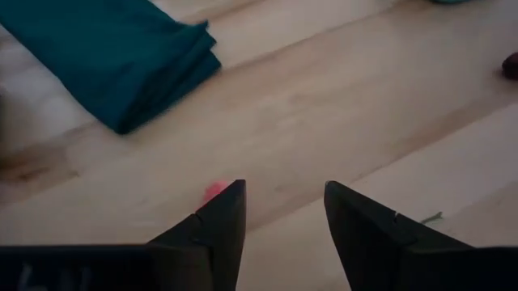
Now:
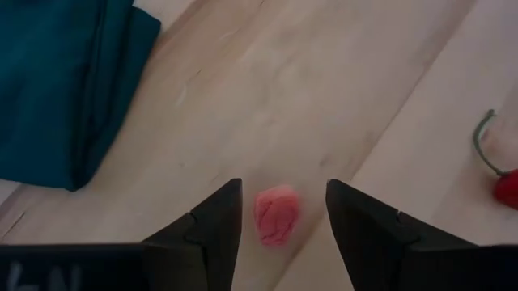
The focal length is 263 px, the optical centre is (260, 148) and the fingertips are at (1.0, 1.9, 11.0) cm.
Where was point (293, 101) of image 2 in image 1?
[280, 140]
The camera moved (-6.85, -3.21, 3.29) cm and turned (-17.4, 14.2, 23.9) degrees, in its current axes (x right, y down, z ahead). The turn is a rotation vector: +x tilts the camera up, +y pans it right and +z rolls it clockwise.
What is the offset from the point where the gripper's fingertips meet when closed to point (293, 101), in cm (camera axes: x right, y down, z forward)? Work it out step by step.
In image 1: (280, 140)
Lens distortion: small
Corrected for the turn = (280, 140) rotated by (17.4, -14.2, -23.9) degrees = (192, 64)
Parallax in x = 192 - 293 = -101 px
Pixels from centre = 192 - 260 = -68 px
Depth = (focal length * move right - pixels from centre * move ahead) / parallax = (263 * (-6.85) - (-68) * 3.29) / (-101) = (-1801.55 - (-223.72)) / (-101) = -1577.83 / (-101) = 15.6 cm
Right of the camera = (x - centre x) * depth / focal length = (293 - 260) * 15.6 / 263 = 2.0 cm
Down from the camera = (y - centre y) * depth / focal length = (101 - 148) * 15.6 / 263 = -2.8 cm
Offset = (right, down, depth) - fingertips = (2.0, -2.8, 15.6) - (1.0, 1.9, 11.0) = (1.0, -4.7, 4.6) cm
Between the fingers? no
